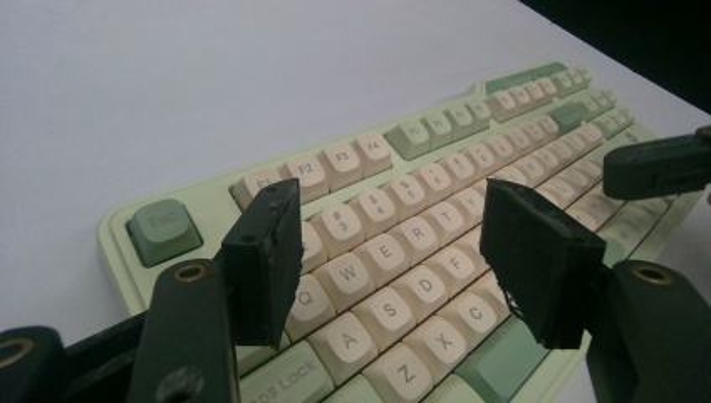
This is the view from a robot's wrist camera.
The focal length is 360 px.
point column 119, row 49 camera range (centimetres)	23
point column 124, row 54 camera range (centimetres)	23
point column 71, row 62 camera range (centimetres)	21
